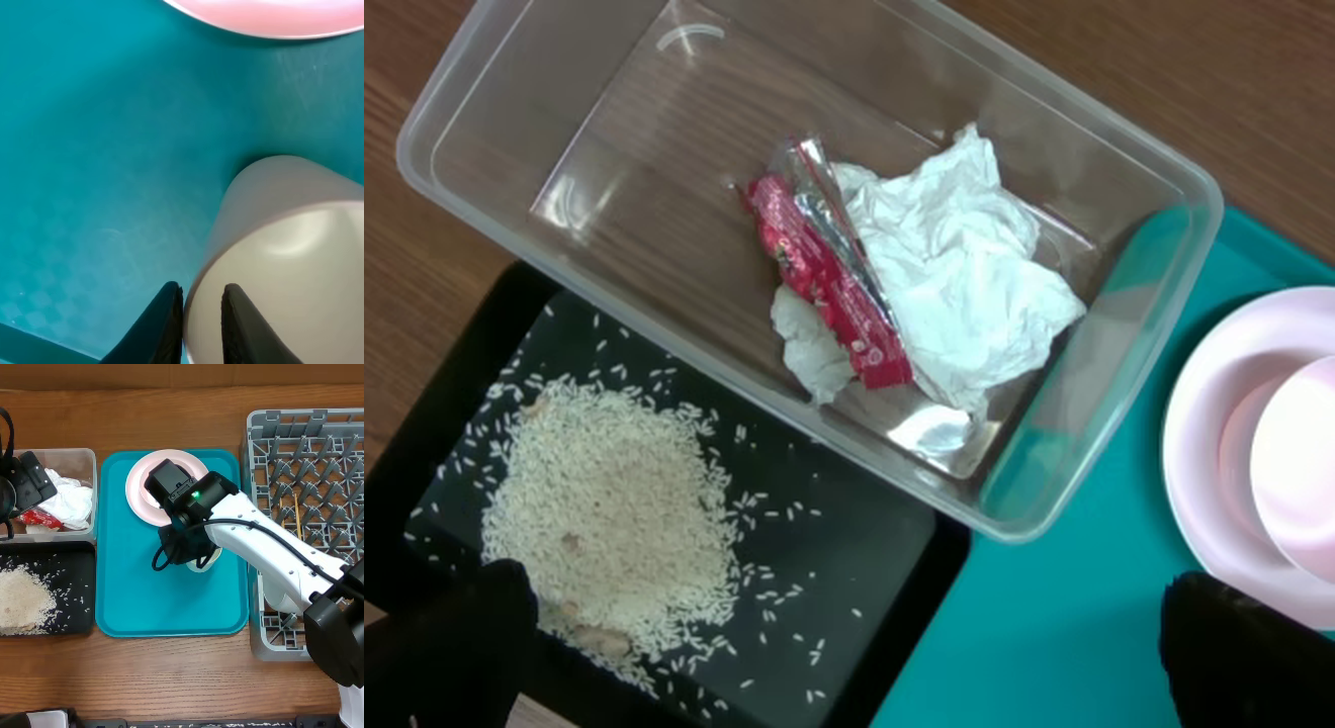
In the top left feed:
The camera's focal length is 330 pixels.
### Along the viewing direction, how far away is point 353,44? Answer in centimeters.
13.9

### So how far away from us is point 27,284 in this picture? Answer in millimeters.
208

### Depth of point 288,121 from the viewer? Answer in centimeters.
15.3

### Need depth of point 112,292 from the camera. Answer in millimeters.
200

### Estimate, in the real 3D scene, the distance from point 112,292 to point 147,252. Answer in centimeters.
3.7

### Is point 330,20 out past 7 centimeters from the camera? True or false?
true

